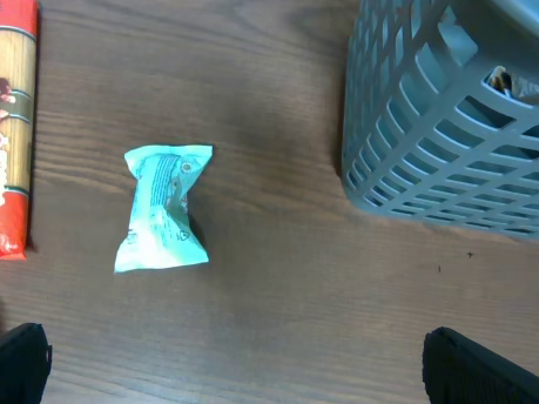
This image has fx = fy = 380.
<question>If air were blown at the white printed packet located at column 160, row 246 from the photo's middle outward, which way would the white printed packet located at column 160, row 246 be pushed, right or left?
(1) left
(2) right</question>
<answer>(1) left</answer>
<question>If the robot was trying to centre the white printed packet located at column 160, row 246, did its aim overshoot to the right?
(1) yes
(2) no</question>
<answer>(1) yes</answer>
